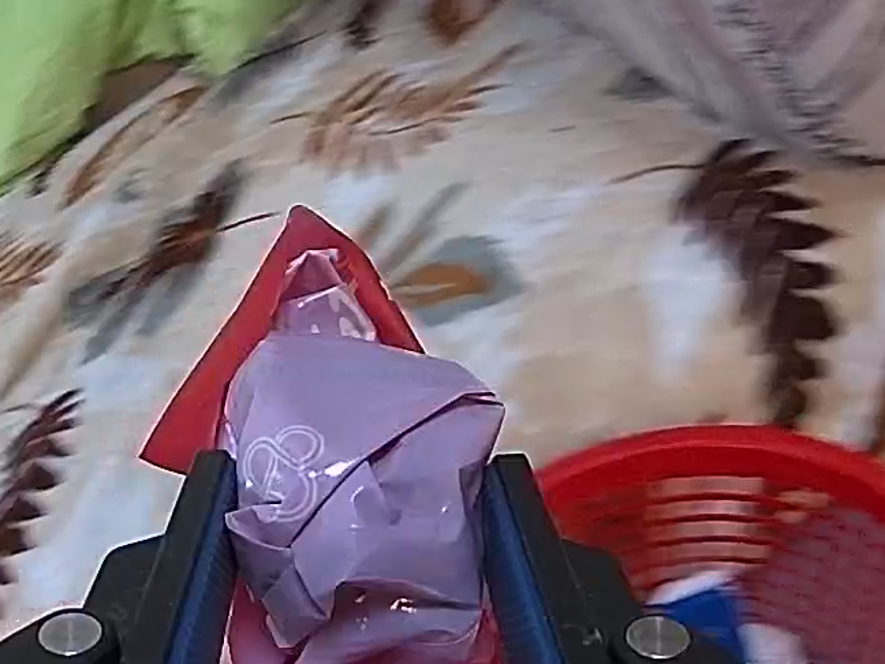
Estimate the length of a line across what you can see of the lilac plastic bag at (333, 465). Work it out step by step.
True size ~ 3.4 cm
Edges: (237, 468), (485, 461)
Size in pixels = sqrt((485 - 237)**2 + (468 - 461)**2) = 248 px
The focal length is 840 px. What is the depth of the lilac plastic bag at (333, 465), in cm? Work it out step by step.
Depth = focal length * true size / size in pixels = 840 * 3.4 / 248 = 11.5 cm
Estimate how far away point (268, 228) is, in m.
0.523
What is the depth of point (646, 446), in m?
0.269
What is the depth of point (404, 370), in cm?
12.2
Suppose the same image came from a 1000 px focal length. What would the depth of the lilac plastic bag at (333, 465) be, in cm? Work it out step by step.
Depth = focal length * true size / size in pixels = 1000 * 3.4 / 248 = 13.7 cm
